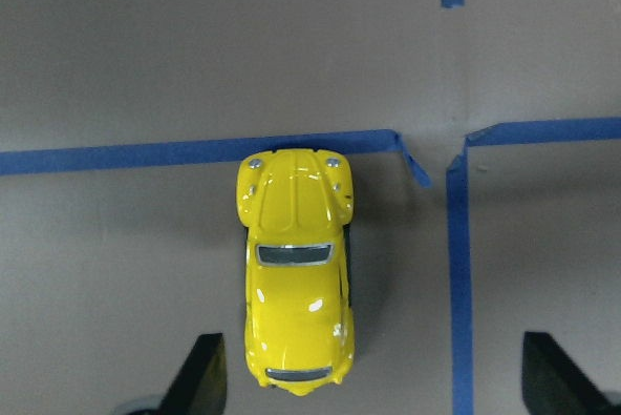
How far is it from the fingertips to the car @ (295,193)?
Right now, the car @ (295,193) is 66 millimetres from the gripper tips.
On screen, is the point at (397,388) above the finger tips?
No.
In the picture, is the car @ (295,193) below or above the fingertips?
In the picture, the car @ (295,193) is above the fingertips.
